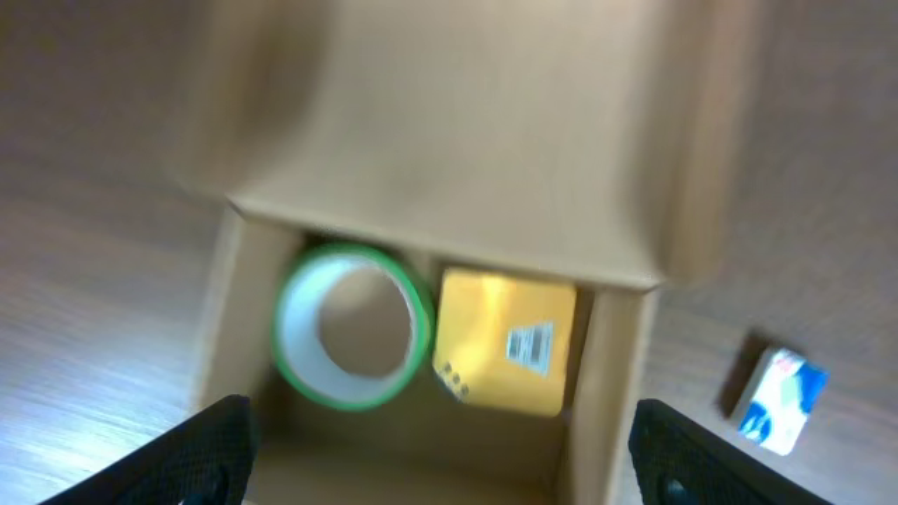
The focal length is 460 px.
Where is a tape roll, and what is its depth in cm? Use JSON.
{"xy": [341, 390], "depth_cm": 26.1}
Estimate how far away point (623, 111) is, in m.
0.192
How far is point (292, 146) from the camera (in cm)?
20.9
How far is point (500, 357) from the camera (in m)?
0.274
